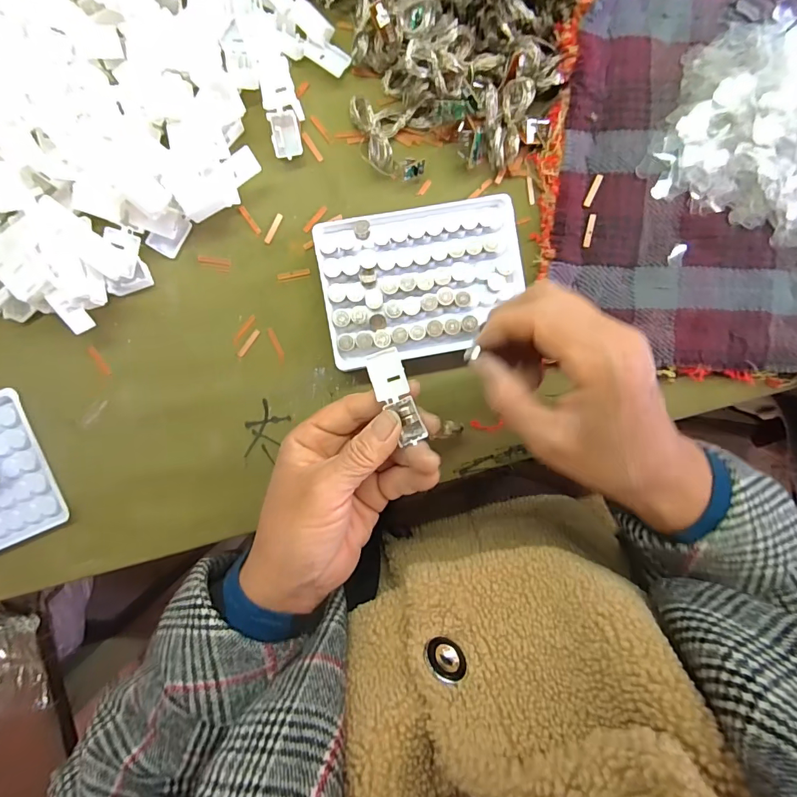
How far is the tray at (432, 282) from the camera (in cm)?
28.8
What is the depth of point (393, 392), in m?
0.249
